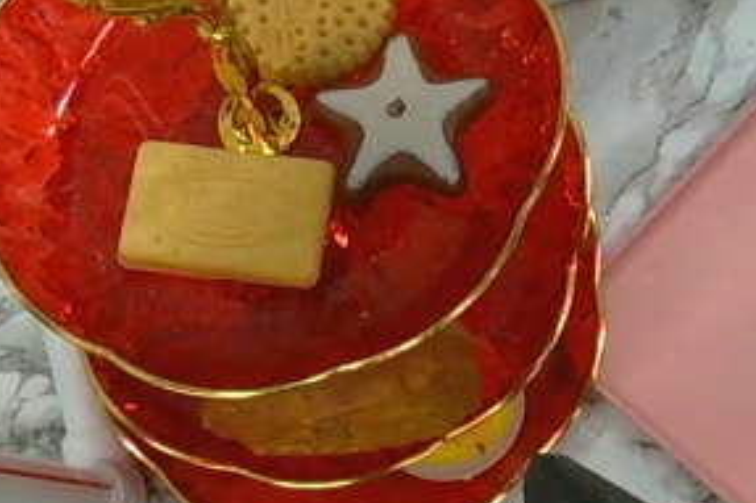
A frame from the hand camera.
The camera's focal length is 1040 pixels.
Query: If you edit the photo so the rectangular biscuit and the star cookie trade places, would the rectangular biscuit then be on the left or right of the star cookie?
Result: Right.
Query: After turning this image 90 degrees to the right, is the translucent red three-tier stand at (198,96) in the top or bottom half?
Result: Top.
Query: If the rectangular biscuit were knocked directly away from the star cookie, would it slide toward the left or right edge of the picture?
Result: Left.
